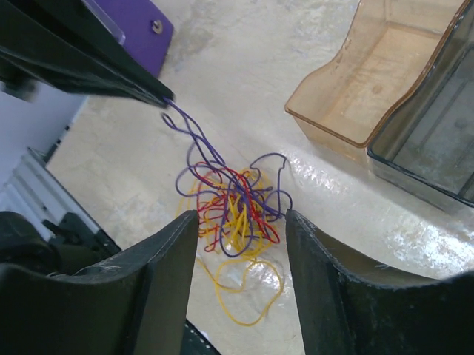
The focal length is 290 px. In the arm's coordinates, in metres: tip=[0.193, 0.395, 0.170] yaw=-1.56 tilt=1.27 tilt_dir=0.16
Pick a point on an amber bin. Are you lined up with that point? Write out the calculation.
Amber bin: pixel (339, 105)
Going straight down, the gripper lands at: (311, 251)
Error right in the image ≈ 0.044 m
Error up in the image ≈ 0.148 m
Image right, in the arm's axes = (cos(yaw), sin(yaw)) = (cos(-1.56), sin(-1.56)) = (0.011, -1.000)
Image up, in the arm's axes = (-sin(yaw), cos(yaw)) = (1.000, 0.011)
Move = error right × image right + error up × image up = 0.044 × (0.011, -1.000) + 0.148 × (1.000, 0.011) = (0.148, -0.042) m
Target = tip + move = (0.193, 0.395) + (0.148, -0.042) = (0.341, 0.353) m
Distance to move = √(0.148² + (-0.042)²) = 0.154 m
Lined up (within 0.02 m)? 0.154 ≥ 0.02, so no
